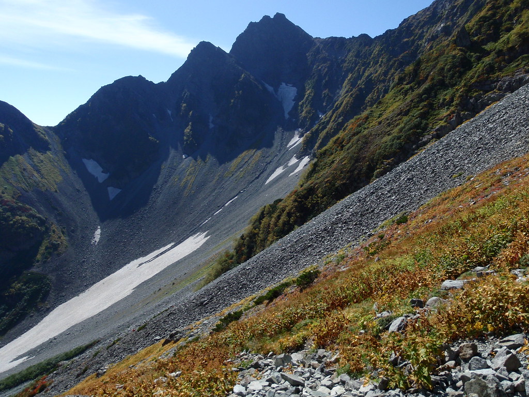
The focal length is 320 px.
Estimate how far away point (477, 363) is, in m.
6.078
